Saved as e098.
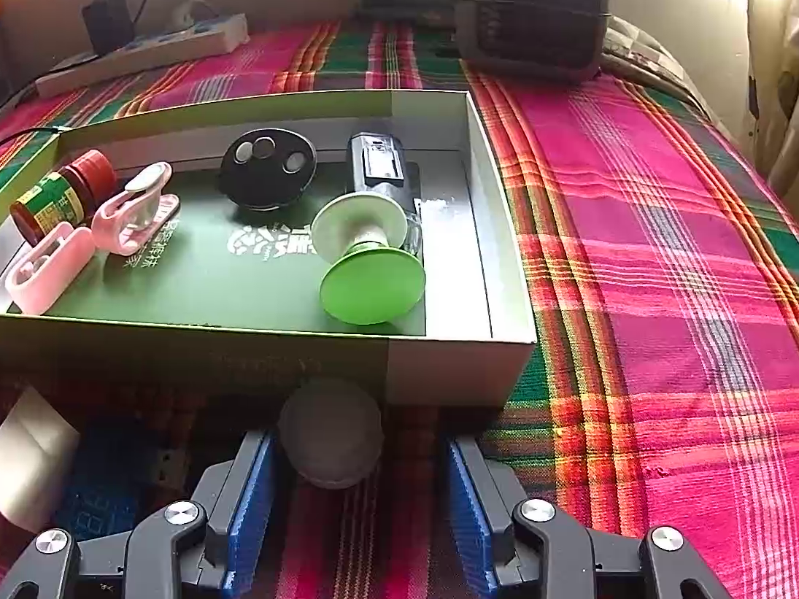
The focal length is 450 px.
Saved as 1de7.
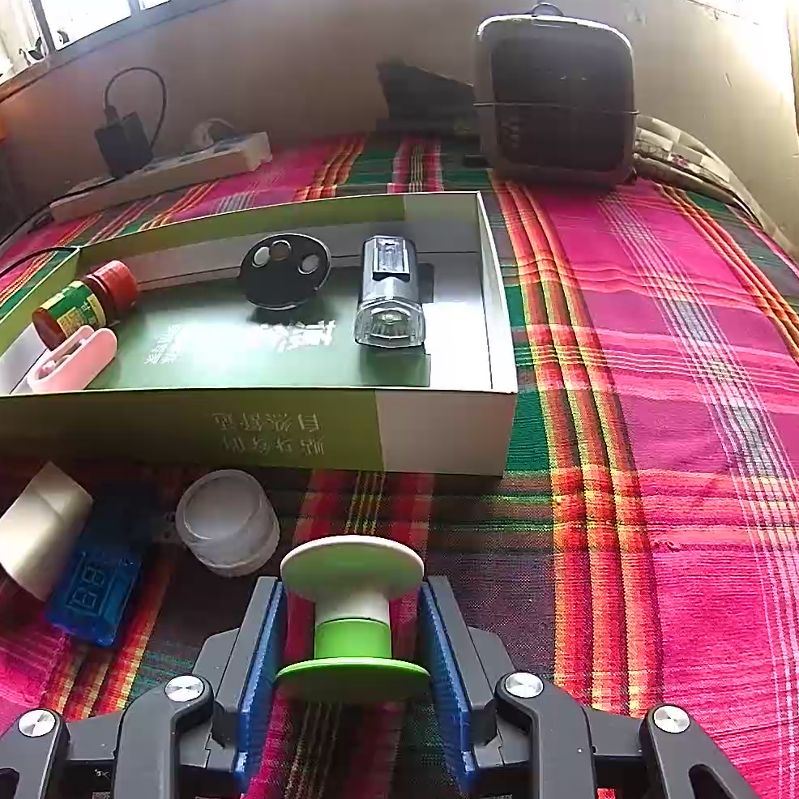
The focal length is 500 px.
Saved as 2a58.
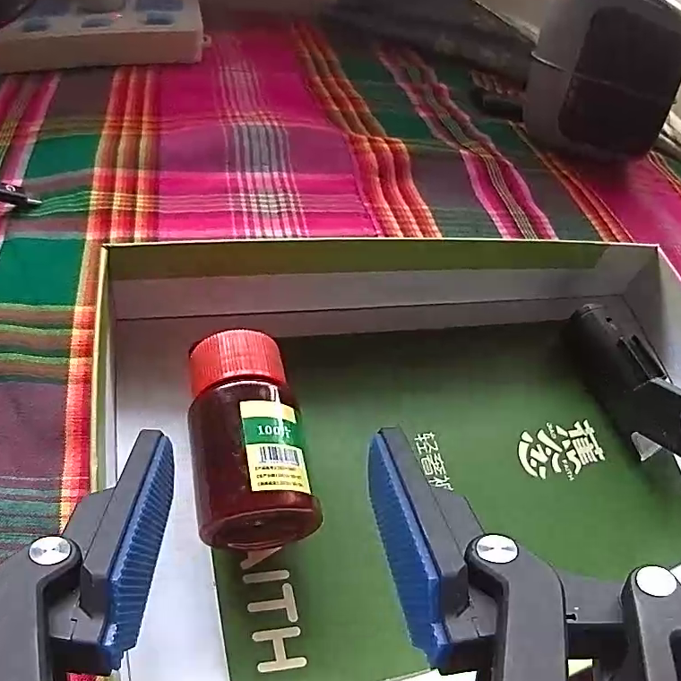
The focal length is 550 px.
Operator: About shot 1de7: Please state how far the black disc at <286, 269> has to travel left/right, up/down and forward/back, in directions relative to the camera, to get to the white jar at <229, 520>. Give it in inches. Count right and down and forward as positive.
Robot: [-0.2, 4.2, -3.3]
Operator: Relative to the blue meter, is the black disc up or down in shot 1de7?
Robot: up
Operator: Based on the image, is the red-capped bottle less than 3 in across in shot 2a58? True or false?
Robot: true
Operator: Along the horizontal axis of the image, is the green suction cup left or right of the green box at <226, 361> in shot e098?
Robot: right
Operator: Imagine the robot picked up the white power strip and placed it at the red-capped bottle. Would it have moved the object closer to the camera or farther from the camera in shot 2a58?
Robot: closer
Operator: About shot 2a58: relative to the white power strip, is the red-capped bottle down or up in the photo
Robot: down
